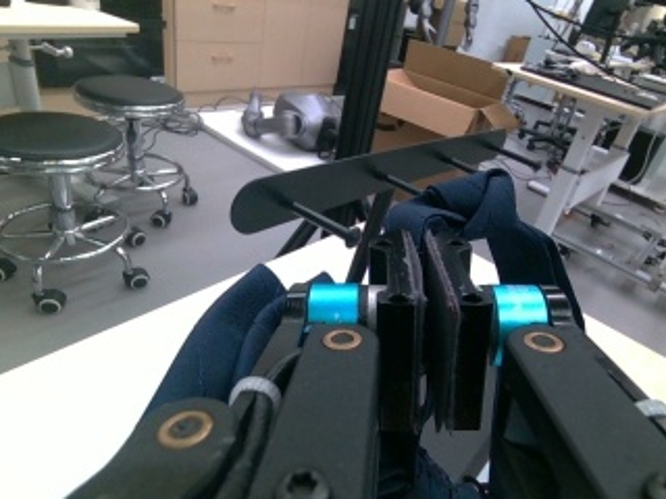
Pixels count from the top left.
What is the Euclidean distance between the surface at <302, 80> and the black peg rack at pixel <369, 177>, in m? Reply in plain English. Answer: Around 3.27 metres.
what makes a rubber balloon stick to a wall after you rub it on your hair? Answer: static electricity
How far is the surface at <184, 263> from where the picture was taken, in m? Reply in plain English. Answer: Estimated at 1.51 metres.
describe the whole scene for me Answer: a black gripper with bright blue cylindrical parts is in the foreground, with dark navy fabric by it and a white table below. just past it is a black bar with pegs sticking out. the room behind has round black stools on wheels, an open cardboard box, wooden cabinets, workbenches and a grey floor.
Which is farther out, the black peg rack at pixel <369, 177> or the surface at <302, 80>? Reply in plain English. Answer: Probably the surface at <302, 80>.
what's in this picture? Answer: a black robot gripper with dark blue fabric around it over a white table, facing a black rack with pegs in a lab-like room.
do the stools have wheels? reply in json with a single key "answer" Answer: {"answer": "yes"}
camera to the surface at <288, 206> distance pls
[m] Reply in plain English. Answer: Looks like 0.20 metres.
